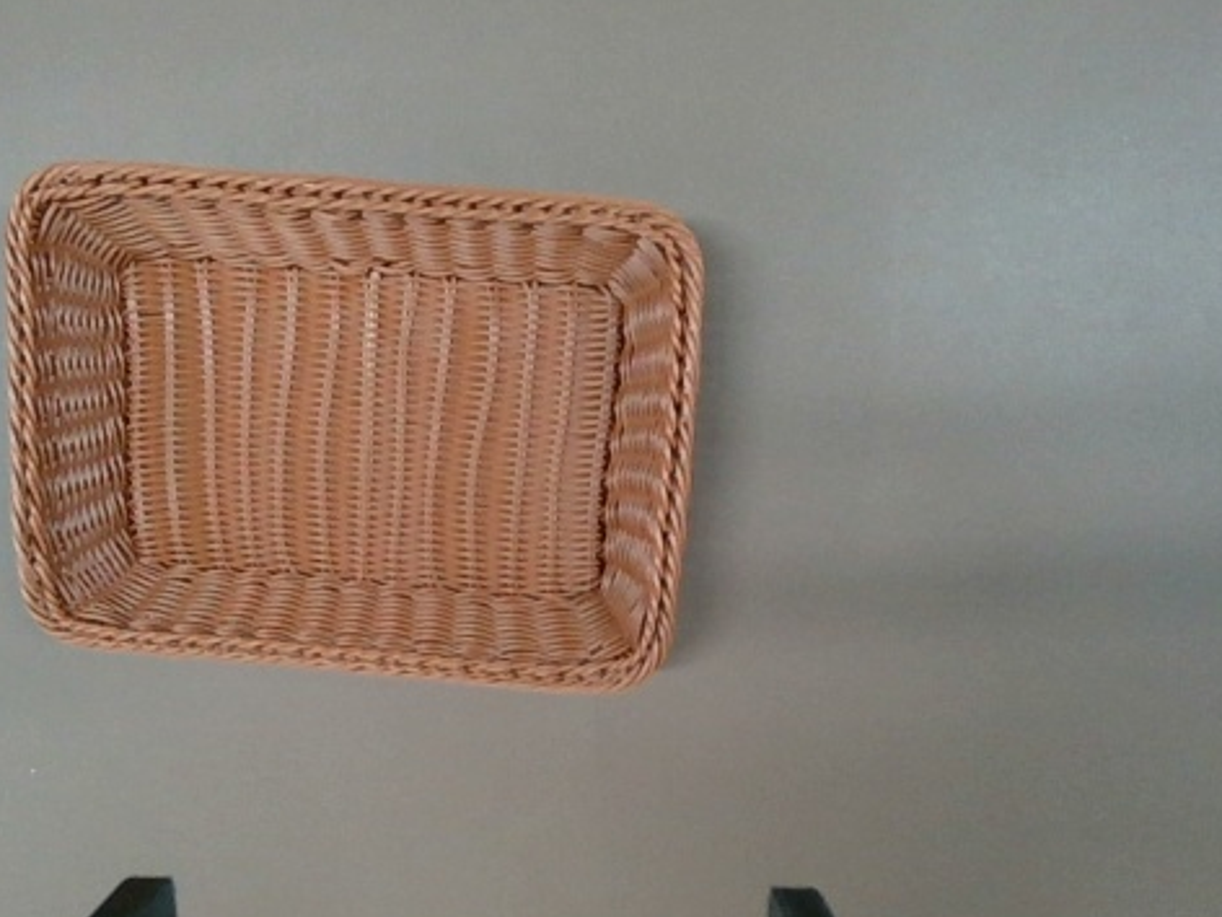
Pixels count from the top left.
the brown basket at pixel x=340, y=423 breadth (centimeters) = 24.2
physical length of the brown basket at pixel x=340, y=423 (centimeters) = 34.6
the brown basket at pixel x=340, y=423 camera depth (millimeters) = 561
